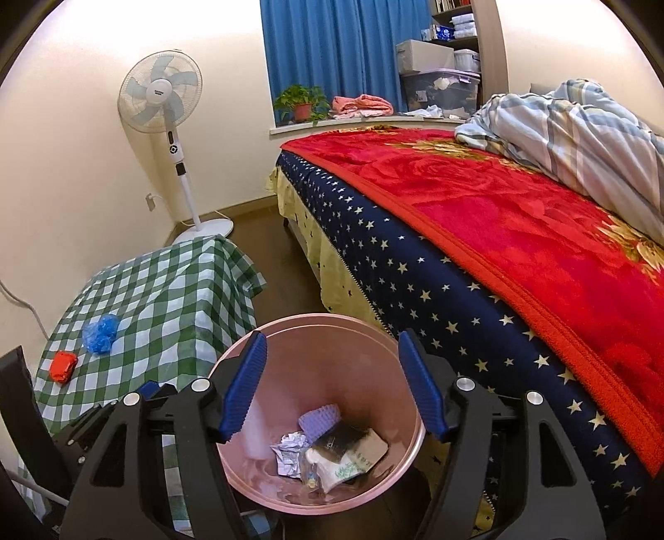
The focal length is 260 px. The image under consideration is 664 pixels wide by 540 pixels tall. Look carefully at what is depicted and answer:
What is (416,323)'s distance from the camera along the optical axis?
239mm

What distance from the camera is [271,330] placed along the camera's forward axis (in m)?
0.327

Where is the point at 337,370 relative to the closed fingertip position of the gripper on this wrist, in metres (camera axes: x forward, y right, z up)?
(0.232, 0.007, -0.109)

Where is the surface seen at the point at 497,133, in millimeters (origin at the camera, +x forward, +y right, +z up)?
(545, 486, 409)

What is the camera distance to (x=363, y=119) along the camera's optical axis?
1.433m

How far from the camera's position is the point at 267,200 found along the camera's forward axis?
1.543 m

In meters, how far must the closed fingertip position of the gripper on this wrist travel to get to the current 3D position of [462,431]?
0.084

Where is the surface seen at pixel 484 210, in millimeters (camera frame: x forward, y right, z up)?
(235, 166, 67)

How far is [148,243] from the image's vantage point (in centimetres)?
100.4

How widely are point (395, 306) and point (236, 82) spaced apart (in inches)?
59.79

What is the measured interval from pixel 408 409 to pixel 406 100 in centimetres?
255.6

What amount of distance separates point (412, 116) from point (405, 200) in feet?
5.530

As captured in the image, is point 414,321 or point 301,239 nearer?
point 414,321

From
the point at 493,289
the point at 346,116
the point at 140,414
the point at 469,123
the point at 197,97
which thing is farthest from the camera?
the point at 346,116

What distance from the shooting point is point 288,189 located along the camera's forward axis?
0.772m

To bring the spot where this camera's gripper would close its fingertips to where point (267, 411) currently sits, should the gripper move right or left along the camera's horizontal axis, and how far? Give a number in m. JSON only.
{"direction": "left", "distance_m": 0.100}

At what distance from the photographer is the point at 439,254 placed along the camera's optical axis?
0.214 m

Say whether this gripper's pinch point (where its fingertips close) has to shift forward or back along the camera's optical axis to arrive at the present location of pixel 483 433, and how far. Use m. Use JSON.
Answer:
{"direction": "back", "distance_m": 0.078}

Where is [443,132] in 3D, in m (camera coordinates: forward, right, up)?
(0.935, 0.496, 0.626)

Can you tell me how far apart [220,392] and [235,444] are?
0.252m

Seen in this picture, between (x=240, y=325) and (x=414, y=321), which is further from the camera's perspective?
(x=240, y=325)

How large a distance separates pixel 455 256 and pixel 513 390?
11.7 cm

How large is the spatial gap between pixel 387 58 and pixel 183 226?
2.221 meters

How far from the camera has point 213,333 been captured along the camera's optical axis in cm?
33.2

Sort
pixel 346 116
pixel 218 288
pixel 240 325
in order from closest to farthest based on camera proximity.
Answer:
pixel 218 288
pixel 240 325
pixel 346 116

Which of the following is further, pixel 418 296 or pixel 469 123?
pixel 469 123

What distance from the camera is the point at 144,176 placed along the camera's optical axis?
1.010m
